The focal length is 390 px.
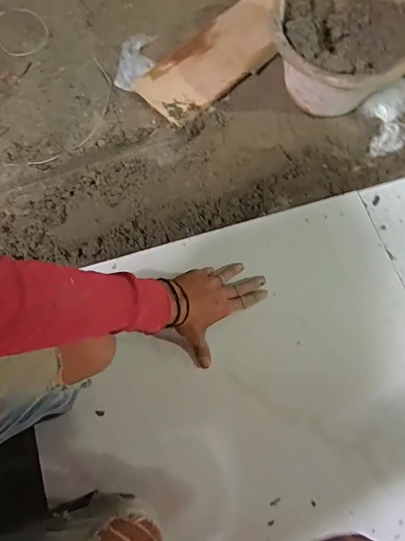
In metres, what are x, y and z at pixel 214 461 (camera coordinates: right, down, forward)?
(0.017, 0.267, 0.553)

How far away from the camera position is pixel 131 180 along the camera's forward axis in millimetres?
703

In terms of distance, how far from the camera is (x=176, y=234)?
2.168ft

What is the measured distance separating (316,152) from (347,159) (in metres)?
0.059

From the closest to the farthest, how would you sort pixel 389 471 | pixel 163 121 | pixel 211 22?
pixel 389 471 < pixel 163 121 < pixel 211 22

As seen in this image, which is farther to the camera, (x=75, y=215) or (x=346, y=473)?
(x=75, y=215)

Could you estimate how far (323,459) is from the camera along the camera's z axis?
55.2 centimetres

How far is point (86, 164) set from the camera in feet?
2.404

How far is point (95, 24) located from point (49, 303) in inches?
30.33

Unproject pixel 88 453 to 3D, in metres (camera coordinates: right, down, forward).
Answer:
(-0.156, 0.250, 0.543)

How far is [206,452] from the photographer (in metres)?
0.559

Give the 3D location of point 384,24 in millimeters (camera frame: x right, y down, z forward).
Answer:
(319, -430, 672)

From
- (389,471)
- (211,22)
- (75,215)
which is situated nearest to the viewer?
(389,471)

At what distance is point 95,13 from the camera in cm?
84.5

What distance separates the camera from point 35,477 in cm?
52.4

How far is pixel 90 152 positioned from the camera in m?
0.717

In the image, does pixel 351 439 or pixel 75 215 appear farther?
pixel 75 215

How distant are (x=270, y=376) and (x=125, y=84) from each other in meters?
0.622

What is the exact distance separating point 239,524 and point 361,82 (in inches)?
26.27

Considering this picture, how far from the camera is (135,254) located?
63.4 centimetres

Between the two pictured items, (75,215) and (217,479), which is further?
(75,215)

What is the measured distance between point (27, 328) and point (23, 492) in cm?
32.4

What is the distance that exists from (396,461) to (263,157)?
53.9cm
